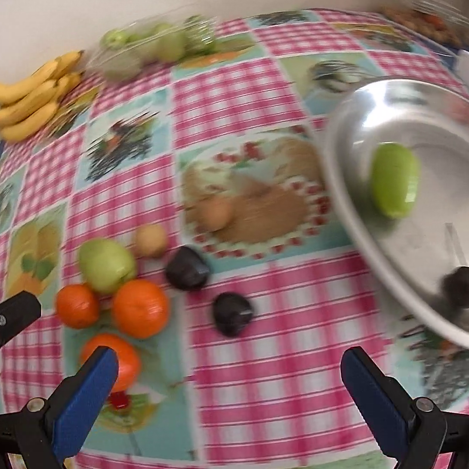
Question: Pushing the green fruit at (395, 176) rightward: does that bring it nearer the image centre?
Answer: No

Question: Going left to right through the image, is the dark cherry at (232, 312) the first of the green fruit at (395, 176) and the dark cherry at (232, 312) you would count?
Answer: Yes

